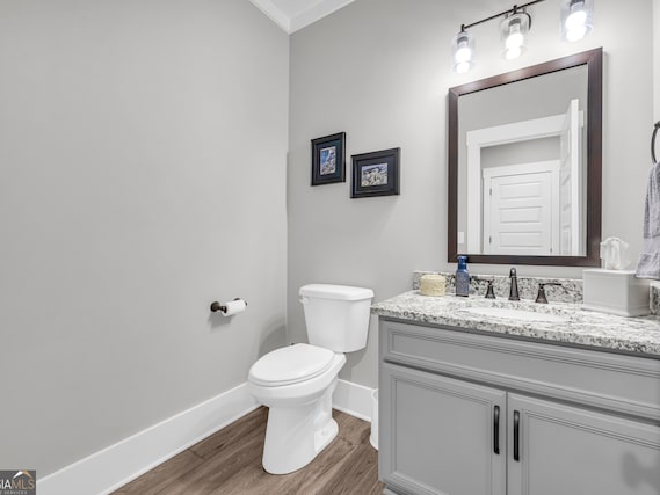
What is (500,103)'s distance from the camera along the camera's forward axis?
1.50 m

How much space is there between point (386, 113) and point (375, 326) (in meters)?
1.29

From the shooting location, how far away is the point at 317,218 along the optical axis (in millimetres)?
2128

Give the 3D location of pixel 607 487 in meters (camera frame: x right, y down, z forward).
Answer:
(0.78, 0.67, 0.85)

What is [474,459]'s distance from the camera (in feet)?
3.43

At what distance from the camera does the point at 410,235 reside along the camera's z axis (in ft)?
5.79

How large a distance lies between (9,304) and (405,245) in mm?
1735

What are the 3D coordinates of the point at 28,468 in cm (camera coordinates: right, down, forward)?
(-113, 83, 116)

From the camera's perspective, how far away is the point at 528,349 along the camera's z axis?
0.96 m

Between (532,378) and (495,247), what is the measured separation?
73 cm

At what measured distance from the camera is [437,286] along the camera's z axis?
1.52 metres

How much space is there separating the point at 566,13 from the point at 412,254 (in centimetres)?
122

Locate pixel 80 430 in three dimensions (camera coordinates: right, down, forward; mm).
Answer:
(-1032, 760, 1289)

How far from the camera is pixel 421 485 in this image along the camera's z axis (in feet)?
3.79

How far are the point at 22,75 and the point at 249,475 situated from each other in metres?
1.88

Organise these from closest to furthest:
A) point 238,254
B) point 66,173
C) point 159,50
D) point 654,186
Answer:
point 654,186, point 66,173, point 159,50, point 238,254

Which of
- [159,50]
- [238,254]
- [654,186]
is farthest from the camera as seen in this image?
[238,254]

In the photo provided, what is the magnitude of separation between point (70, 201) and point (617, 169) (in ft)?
7.37

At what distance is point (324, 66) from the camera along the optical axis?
2.11 metres

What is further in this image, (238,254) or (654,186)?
(238,254)

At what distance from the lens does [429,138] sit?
1.70 m

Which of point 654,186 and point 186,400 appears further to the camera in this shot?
point 186,400

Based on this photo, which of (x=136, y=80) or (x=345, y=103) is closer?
(x=136, y=80)
